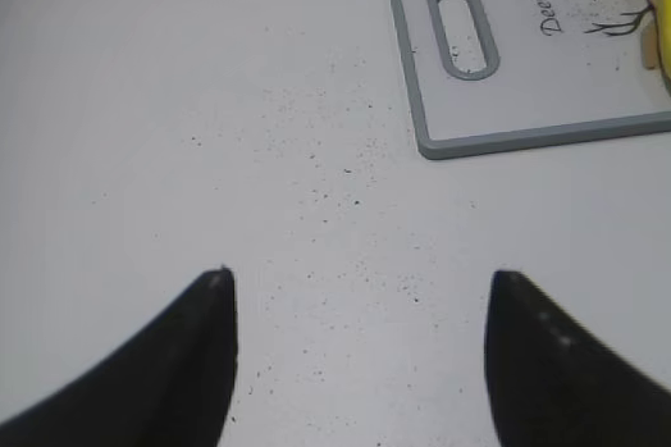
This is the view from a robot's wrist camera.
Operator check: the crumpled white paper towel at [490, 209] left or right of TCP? no crumpled white paper towel in this image
